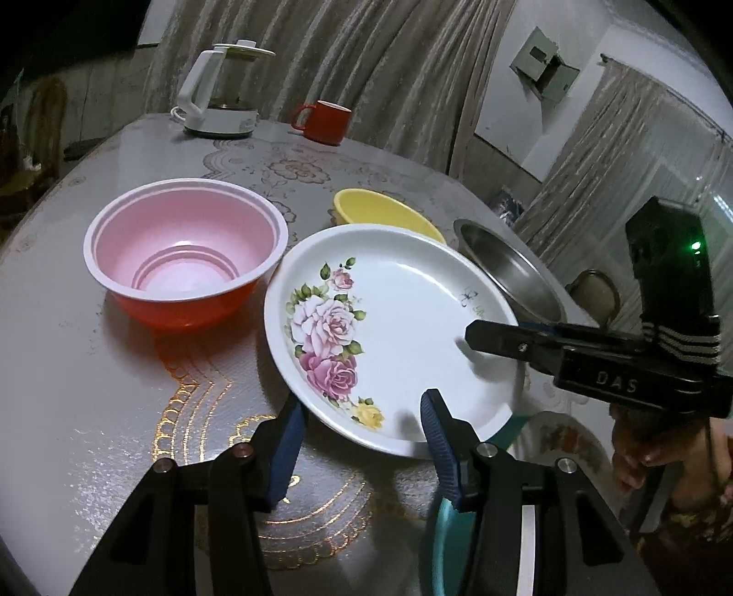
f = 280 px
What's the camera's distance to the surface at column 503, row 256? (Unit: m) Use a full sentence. From the lens, the surface at column 503, row 256 is about 0.345m away.
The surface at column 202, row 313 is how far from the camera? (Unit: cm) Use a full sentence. The distance from the camera to the surface at column 202, row 313 is 11.4cm.
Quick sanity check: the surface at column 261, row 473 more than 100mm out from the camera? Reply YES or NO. NO
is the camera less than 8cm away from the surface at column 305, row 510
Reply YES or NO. NO
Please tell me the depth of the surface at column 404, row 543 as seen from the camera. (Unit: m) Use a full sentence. Relative to the camera, the surface at column 404, row 543 sits at a depth of 0.109m.
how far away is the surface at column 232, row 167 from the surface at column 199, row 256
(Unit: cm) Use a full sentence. As the crow flies, the surface at column 199, row 256 to the surface at column 232, row 167 is 19.8cm.
